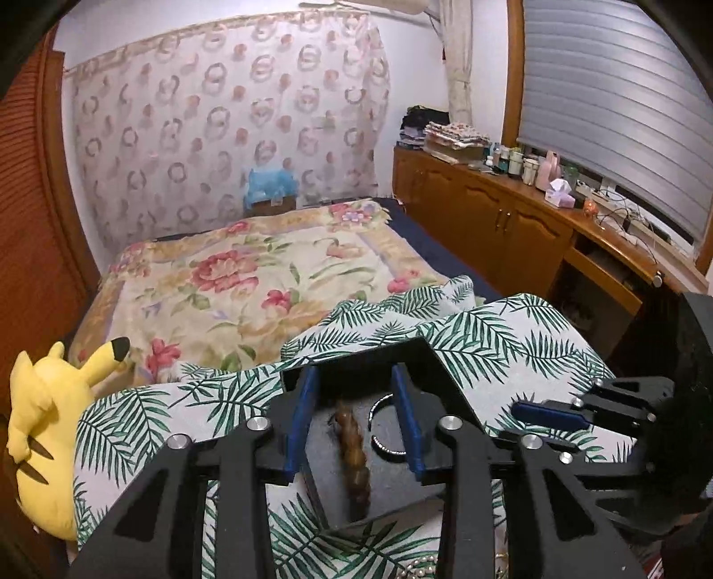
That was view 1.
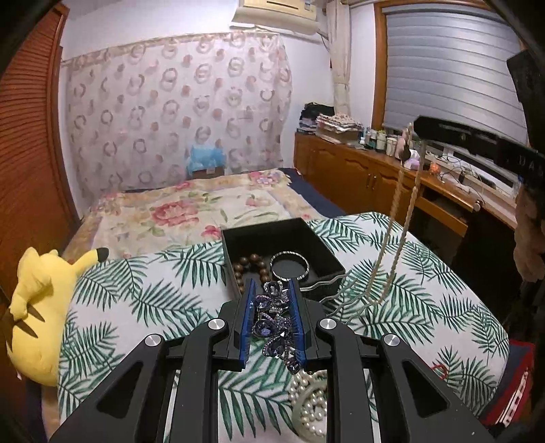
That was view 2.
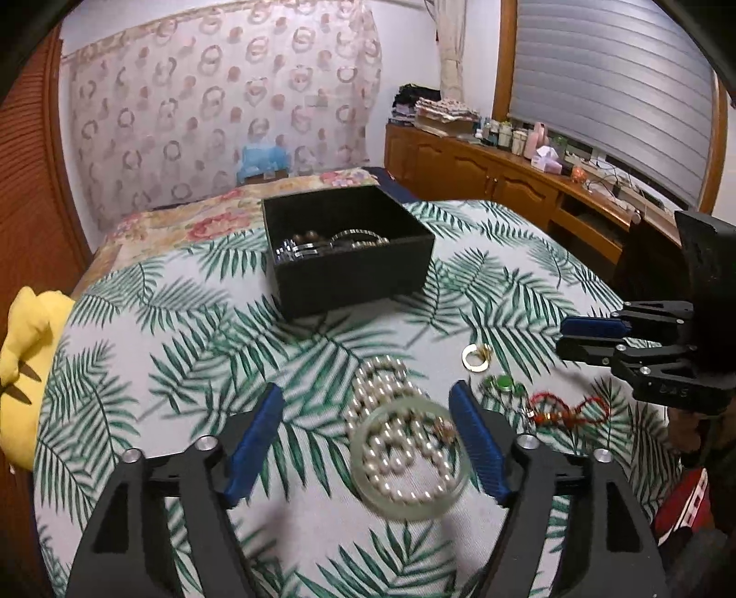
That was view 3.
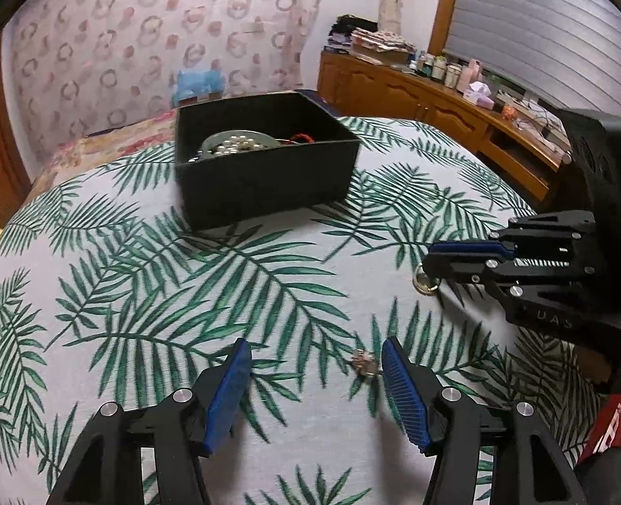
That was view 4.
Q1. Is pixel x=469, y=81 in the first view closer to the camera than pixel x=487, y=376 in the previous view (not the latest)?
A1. No

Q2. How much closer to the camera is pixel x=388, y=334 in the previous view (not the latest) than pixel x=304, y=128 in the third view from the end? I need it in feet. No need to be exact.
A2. 6

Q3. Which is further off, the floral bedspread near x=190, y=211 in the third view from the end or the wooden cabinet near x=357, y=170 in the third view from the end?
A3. wooden cabinet

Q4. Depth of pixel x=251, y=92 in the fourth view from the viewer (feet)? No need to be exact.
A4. 6

